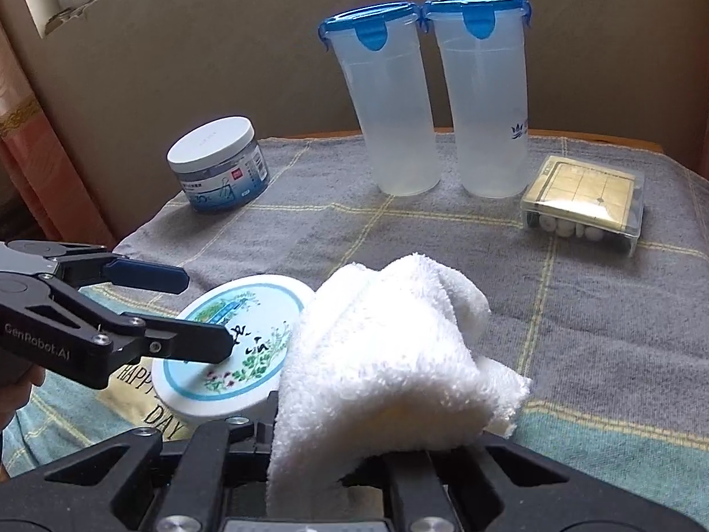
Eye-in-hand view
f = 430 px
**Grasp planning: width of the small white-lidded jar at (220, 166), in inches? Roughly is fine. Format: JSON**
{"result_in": 4}

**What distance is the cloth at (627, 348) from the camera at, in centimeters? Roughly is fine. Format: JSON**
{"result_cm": 19}

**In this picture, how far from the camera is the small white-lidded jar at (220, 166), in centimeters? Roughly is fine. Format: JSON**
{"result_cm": 42}

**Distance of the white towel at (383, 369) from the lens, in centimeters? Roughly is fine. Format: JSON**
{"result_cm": 8}

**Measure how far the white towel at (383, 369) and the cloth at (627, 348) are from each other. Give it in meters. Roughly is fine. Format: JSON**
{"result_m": 0.20}

